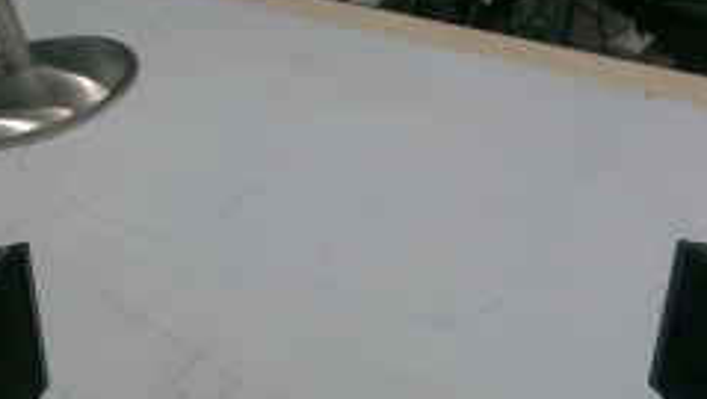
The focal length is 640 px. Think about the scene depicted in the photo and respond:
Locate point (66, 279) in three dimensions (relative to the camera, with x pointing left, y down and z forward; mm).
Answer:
(126, 35, 269)

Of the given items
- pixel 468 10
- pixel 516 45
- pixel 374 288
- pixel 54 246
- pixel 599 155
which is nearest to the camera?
pixel 374 288

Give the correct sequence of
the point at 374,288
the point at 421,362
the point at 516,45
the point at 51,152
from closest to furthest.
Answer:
the point at 421,362, the point at 374,288, the point at 51,152, the point at 516,45

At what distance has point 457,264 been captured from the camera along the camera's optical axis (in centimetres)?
26.4

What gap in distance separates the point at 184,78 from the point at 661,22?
0.791m

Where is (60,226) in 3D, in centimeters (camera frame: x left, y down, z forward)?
(14.2, 1.3, 29.7)

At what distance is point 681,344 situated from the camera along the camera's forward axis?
0.298ft

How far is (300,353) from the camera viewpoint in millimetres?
232

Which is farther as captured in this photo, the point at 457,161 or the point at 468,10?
the point at 468,10

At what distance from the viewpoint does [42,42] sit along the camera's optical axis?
0.452 m

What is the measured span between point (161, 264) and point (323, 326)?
0.081 meters

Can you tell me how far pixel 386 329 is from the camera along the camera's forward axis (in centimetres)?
23.9

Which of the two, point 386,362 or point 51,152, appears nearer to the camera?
point 386,362

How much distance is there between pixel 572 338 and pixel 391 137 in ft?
0.473

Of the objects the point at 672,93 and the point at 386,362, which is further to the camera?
the point at 672,93

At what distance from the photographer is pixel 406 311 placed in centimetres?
24.6

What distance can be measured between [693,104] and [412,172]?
14.7 centimetres

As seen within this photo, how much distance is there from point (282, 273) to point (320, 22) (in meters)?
0.249

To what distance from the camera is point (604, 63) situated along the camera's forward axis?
38.4 cm

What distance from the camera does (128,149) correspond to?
34.6cm

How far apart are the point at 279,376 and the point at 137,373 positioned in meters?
0.054

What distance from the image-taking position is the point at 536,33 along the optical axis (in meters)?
1.703

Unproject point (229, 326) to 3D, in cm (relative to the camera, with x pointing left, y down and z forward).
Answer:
(4.8, 4.9, 24.4)
